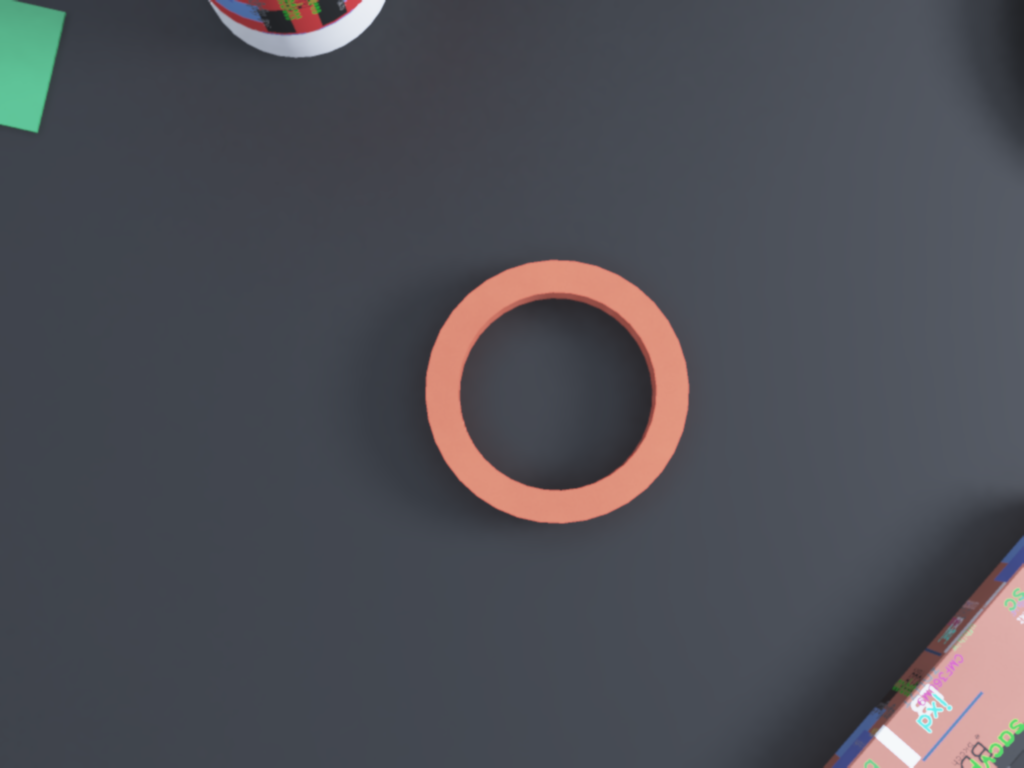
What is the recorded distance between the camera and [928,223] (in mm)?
837

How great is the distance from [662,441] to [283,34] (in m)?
0.210

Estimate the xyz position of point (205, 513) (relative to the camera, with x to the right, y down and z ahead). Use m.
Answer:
(-0.120, 0.051, 0.831)

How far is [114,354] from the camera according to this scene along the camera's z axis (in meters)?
0.834

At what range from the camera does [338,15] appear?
0.793 metres

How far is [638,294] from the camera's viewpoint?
81.1 centimetres

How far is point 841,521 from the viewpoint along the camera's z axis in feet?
2.725

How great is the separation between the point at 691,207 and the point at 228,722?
272 mm

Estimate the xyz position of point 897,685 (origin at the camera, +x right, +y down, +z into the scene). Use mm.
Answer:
(149, 117, 821)

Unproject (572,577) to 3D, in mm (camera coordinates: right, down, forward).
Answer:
(24, 76, 830)

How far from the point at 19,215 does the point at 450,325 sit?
179 mm

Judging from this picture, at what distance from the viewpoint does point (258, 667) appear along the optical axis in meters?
0.828

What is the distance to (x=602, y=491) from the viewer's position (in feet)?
2.649

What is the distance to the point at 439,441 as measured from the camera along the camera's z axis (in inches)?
31.83

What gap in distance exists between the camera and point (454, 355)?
81.0cm

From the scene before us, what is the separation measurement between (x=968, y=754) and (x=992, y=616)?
0.052 meters

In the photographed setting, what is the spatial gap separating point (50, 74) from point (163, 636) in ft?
0.742
